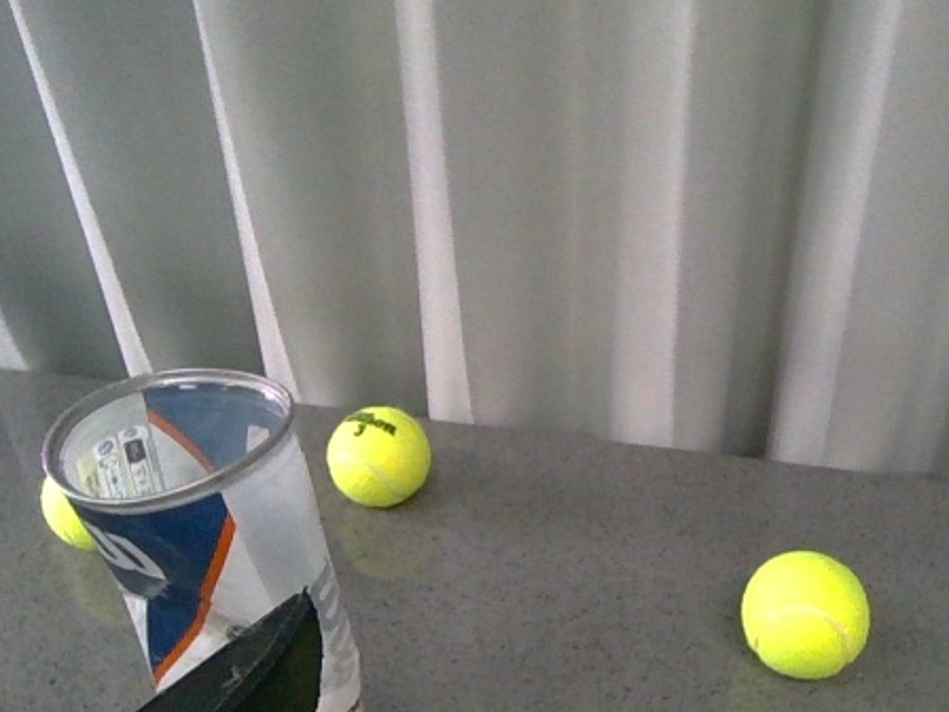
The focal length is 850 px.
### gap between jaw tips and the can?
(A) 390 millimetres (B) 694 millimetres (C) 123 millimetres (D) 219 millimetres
(D) 219 millimetres

